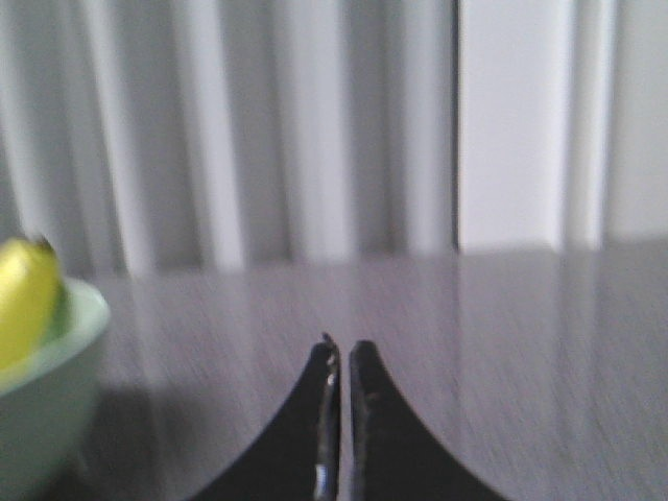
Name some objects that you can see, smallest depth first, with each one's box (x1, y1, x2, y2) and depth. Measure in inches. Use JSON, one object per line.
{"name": "green bowl", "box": [0, 279, 110, 501], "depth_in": 8.1}
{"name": "yellow banana", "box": [0, 239, 61, 372], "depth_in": 12.0}
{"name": "white curtain", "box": [0, 0, 456, 275], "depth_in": 25.5}

